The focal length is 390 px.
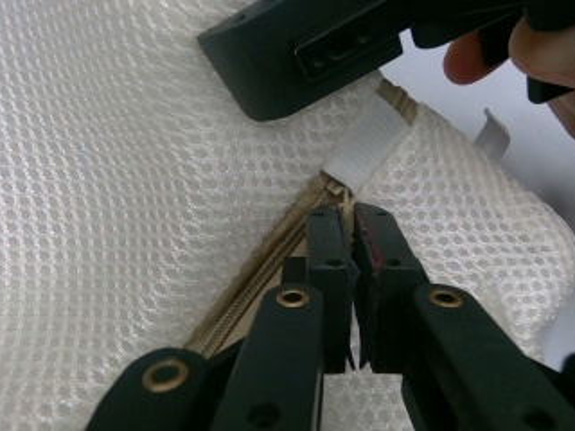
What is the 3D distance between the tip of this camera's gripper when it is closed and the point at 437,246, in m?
0.042

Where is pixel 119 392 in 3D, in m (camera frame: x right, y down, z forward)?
(-0.023, 0.025, 0.055)

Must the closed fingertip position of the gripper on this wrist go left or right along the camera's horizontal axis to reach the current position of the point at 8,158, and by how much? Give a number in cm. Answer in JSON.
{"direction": "left", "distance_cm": 10.2}

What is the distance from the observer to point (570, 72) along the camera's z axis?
0.091m

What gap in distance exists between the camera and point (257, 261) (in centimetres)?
11.8

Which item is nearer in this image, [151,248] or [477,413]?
[477,413]

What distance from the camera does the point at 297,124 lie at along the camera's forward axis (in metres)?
0.138

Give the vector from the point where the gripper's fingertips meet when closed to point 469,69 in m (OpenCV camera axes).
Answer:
(0.051, -0.061, 0.026)

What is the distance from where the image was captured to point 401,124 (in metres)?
0.145

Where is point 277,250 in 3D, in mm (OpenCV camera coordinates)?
(-3, 10, 117)

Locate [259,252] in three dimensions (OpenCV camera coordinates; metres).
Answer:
(-0.008, 0.011, 0.119)

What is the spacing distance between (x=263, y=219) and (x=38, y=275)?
0.258ft

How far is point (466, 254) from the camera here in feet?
0.434

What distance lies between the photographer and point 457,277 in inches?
5.20

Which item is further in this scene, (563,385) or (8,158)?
(8,158)

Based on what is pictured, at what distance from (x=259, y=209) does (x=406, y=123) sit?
2.68 inches

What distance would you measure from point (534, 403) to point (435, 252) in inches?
3.44

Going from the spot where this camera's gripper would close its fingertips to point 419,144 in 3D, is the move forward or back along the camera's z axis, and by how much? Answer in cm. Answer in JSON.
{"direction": "forward", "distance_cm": 2.7}

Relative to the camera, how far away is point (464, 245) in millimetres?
132

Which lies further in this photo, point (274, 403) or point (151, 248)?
point (151, 248)

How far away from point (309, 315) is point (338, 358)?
0.059 feet

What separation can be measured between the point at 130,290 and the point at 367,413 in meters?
0.073

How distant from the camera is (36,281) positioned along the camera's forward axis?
133 millimetres

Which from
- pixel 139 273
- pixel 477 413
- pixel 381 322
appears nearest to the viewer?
pixel 477 413

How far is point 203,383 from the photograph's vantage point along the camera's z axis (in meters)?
0.057

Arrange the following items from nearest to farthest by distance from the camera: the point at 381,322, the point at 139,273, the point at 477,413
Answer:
the point at 477,413 → the point at 381,322 → the point at 139,273
